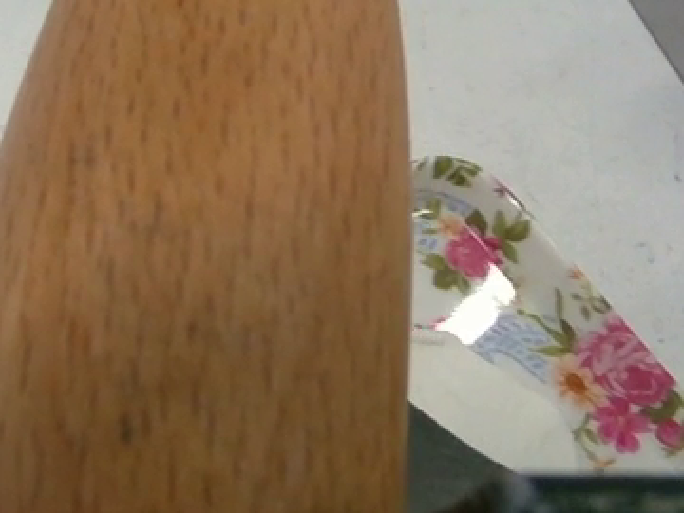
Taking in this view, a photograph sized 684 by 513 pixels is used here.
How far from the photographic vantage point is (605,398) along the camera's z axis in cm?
25.4

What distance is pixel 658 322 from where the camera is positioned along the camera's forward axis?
0.28 meters

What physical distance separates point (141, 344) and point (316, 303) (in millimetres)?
12

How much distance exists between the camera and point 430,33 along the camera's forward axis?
30.0 centimetres

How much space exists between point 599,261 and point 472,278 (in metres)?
0.05

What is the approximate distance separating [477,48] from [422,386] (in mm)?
132

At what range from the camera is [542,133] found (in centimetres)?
29.4

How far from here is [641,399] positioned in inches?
9.95

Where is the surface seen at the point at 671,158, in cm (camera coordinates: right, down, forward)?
(11.6, -3.5, 30.4)

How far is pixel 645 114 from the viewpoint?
1.014 ft

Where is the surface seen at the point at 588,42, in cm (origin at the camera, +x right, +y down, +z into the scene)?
(9.2, -8.1, 31.7)

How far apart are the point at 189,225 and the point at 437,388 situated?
0.19 meters

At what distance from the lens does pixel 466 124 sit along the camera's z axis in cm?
28.7

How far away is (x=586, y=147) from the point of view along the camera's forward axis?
29.6 cm

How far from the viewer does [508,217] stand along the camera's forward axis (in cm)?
26.7

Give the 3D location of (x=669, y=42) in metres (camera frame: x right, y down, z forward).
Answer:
(0.125, -0.082, 0.327)

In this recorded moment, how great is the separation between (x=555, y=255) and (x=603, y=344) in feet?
0.10

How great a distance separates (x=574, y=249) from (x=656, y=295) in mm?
30
